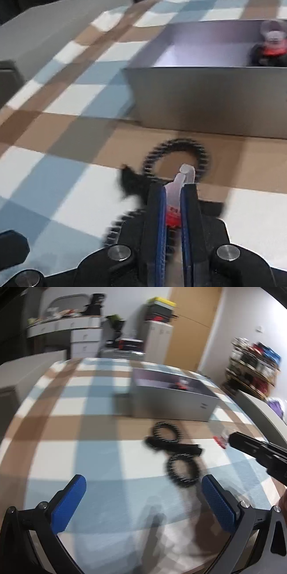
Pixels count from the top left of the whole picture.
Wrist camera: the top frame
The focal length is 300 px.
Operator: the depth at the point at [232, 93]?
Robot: 0.212m.
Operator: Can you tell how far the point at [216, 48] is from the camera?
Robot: 0.294m.
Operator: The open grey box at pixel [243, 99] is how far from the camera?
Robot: 0.211m.
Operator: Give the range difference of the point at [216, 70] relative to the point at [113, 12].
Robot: -0.390m.
